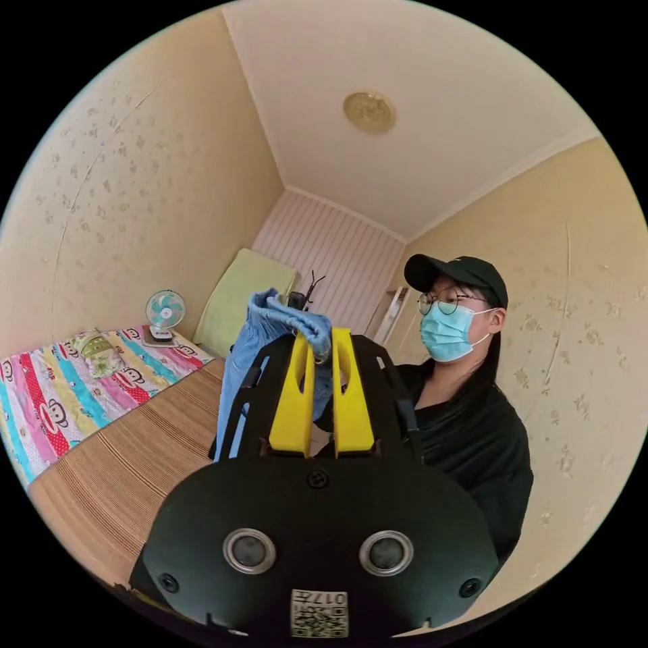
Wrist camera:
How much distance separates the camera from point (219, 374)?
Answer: Close to 62.8 inches.
